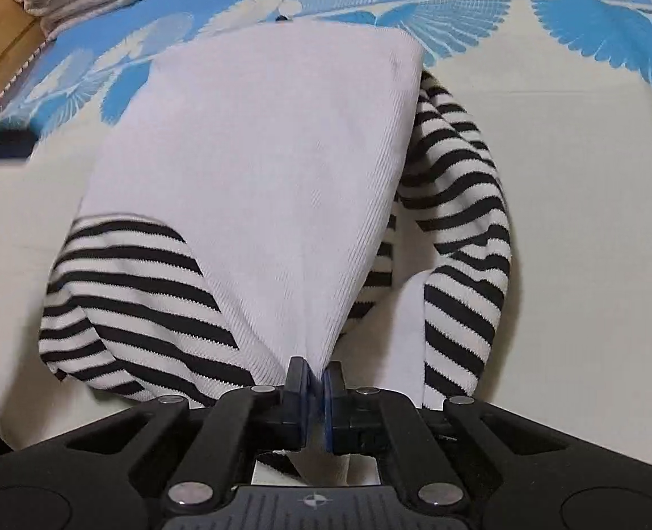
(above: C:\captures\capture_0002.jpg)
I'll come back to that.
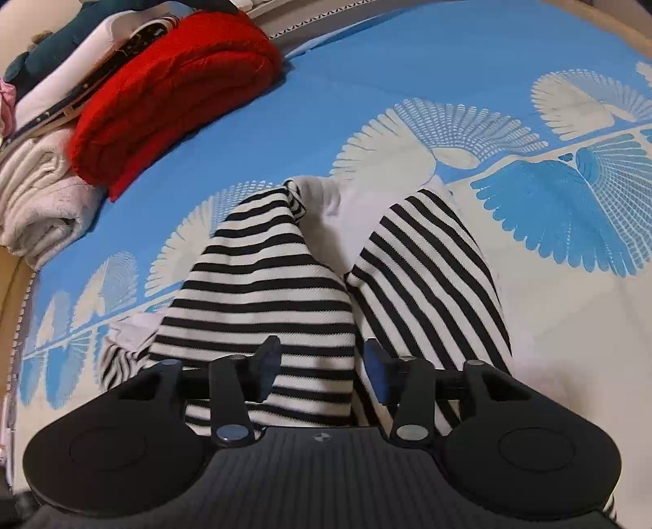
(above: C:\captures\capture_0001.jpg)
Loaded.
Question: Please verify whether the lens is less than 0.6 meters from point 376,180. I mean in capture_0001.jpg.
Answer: Yep.

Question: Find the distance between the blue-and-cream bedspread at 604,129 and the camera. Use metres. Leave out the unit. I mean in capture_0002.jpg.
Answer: 0.225

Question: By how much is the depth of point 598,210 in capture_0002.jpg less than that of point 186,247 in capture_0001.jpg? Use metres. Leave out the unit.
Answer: 0.199

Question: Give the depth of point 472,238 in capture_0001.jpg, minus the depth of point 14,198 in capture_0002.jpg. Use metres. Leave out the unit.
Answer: -0.276

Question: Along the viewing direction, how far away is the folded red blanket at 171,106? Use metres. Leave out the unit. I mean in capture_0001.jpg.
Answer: 0.519

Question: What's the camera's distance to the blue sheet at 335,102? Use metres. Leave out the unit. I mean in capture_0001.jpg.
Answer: 0.433

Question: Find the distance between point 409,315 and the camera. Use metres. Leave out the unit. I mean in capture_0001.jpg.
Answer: 0.223

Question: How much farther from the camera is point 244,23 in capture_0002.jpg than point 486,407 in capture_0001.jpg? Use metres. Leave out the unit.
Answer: 0.414

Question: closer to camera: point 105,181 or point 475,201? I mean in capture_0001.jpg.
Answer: point 475,201

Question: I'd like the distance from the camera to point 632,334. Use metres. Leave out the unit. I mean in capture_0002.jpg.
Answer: 0.169

